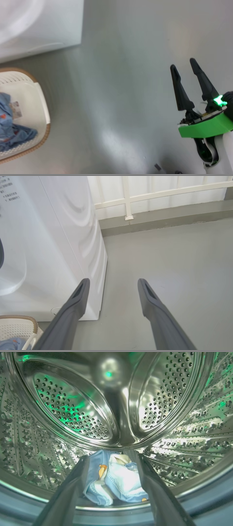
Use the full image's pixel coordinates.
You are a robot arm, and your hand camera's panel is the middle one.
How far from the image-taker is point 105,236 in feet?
3.251

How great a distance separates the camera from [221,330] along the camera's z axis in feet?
1.225

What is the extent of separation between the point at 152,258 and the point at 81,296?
2.146 ft

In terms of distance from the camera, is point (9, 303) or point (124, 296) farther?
point (124, 296)

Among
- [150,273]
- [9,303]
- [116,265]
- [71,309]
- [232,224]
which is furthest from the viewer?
[232,224]

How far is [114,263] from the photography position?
0.712 m

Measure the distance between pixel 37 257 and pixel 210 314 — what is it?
55.0 cm

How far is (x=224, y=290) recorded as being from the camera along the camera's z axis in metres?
0.473

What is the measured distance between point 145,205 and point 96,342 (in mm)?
1050

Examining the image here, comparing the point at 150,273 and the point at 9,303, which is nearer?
the point at 9,303

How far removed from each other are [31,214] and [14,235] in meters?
0.089

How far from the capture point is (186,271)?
22.80 inches

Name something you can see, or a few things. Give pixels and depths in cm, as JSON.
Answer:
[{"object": "white railing", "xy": [173, 190], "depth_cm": 87.1}, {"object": "low kerb", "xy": [173, 216], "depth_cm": 92.4}]

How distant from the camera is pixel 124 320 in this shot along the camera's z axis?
45.1 cm

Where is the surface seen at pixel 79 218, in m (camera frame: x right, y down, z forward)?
(-0.112, -0.137, 0.362)

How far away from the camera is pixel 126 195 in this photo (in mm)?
872

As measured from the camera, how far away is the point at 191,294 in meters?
0.486

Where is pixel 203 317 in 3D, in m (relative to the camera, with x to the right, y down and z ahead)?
(0.293, 0.184, 0.412)
